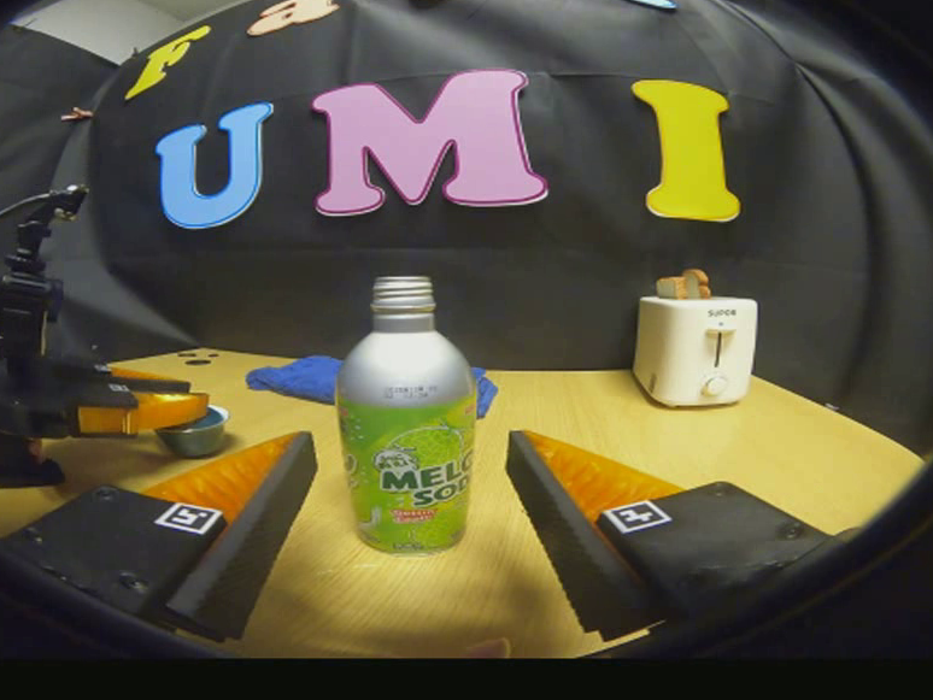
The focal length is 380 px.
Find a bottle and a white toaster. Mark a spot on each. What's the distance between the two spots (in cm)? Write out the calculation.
Bottle: pixel (405, 390), depth ≈ 16.1 cm
White toaster: pixel (694, 346), depth ≈ 35.8 cm
Offset in the image plane ≈ 33.5 cm
Depth offset = 35.8 - 16.1 = 19.7 cm
Total distance = √(offset in the image plane² + depth offset²) = √(33.5² + 19.7²) = 38.9 cm
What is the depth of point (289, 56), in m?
0.618
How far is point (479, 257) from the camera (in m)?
0.596
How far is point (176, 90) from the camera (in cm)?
70.5
